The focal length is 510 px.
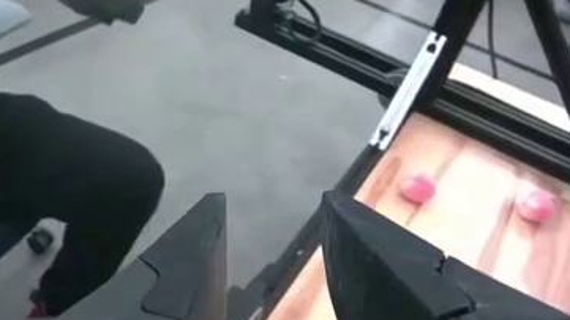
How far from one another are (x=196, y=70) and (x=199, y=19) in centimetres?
46.4

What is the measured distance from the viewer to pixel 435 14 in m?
3.104

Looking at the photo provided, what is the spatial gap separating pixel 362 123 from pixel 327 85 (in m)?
0.263

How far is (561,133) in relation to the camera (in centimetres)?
68.9

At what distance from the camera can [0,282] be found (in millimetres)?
1241

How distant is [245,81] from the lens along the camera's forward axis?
2168 mm

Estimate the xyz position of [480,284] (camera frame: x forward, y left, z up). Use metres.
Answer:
(0.070, -0.025, -0.016)

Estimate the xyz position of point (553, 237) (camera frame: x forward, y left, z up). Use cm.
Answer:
(56.9, -27.4, -7.8)

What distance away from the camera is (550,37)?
57.3 centimetres

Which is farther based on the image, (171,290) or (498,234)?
(498,234)

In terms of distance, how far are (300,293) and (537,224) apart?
29.2cm

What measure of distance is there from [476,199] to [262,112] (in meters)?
1.497

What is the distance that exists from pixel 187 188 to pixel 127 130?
340mm

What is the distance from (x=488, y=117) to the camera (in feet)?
2.280

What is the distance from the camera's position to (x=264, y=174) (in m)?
1.774

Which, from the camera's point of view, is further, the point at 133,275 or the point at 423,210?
the point at 423,210

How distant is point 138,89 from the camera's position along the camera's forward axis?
195.8cm

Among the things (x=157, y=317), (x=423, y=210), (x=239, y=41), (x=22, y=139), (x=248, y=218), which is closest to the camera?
(x=157, y=317)

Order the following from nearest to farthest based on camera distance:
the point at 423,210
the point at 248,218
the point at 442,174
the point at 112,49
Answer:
the point at 423,210, the point at 442,174, the point at 248,218, the point at 112,49

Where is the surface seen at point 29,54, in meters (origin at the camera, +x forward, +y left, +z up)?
(1.957, 1.045, 0.430)

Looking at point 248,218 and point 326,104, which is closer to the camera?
point 248,218

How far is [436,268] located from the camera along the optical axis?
74 mm
